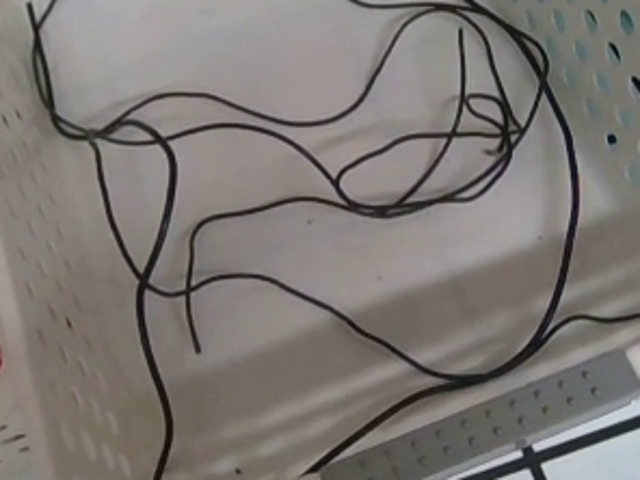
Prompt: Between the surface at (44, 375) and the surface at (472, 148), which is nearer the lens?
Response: The surface at (44, 375), by the look of it.

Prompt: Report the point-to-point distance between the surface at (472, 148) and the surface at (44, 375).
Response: Looks like 17.9 centimeters.

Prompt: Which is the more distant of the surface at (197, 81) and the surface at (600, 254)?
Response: Probably the surface at (197, 81).

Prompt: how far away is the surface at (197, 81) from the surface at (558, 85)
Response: My estimate is 14.4 centimeters.

